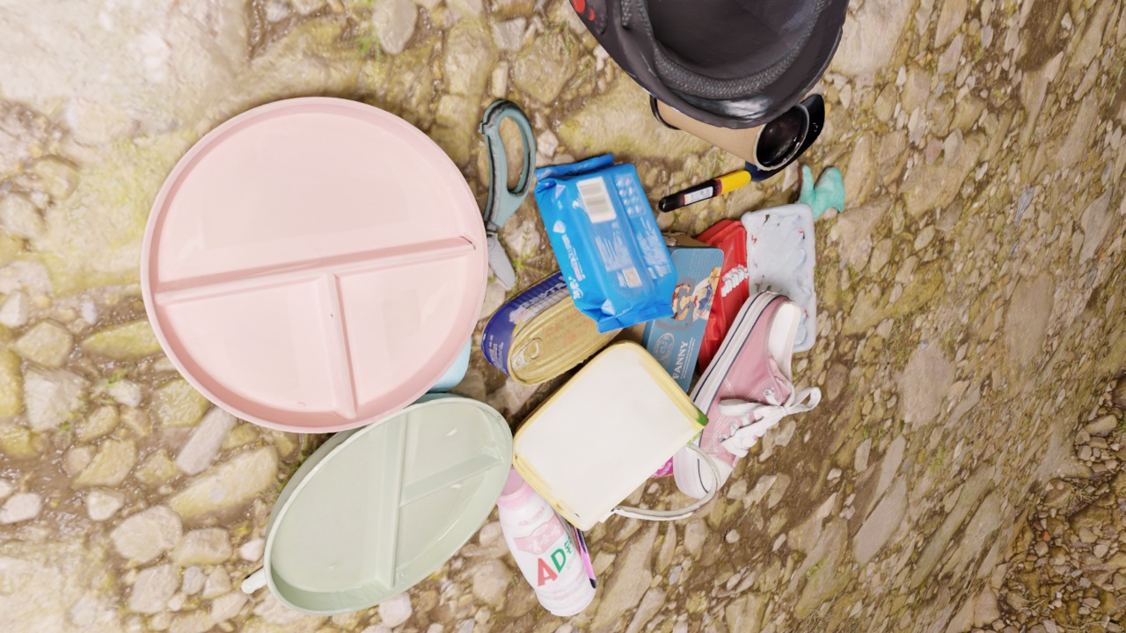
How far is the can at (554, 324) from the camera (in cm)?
74.0
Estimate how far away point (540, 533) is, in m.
0.797
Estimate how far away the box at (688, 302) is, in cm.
82.5
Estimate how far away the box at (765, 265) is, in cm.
91.6
